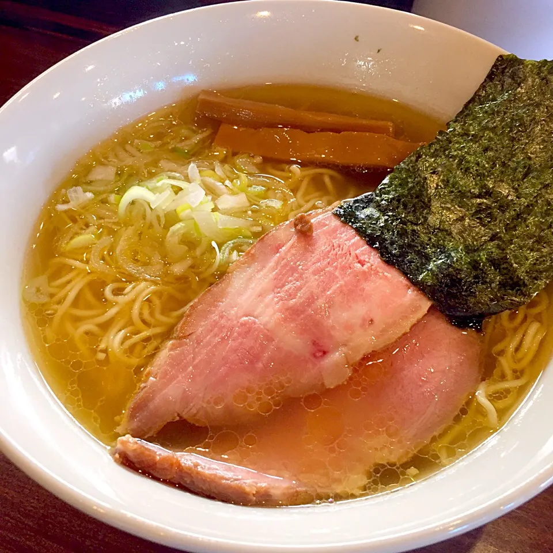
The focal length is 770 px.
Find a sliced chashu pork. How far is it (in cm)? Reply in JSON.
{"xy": [334, 424], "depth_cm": 22.6}
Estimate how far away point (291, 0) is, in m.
0.286
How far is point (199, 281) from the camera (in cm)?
25.9
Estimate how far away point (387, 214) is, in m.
0.252
